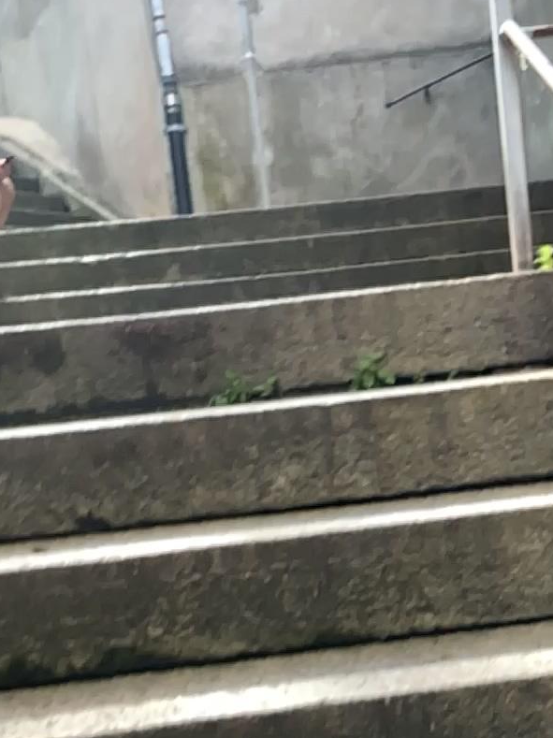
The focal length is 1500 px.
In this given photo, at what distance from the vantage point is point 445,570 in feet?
6.78

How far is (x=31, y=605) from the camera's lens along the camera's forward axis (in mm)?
2035

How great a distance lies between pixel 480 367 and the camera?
8.53ft

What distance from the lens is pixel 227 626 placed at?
203cm

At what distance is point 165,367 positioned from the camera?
2685 millimetres

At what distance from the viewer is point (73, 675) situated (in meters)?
2.03
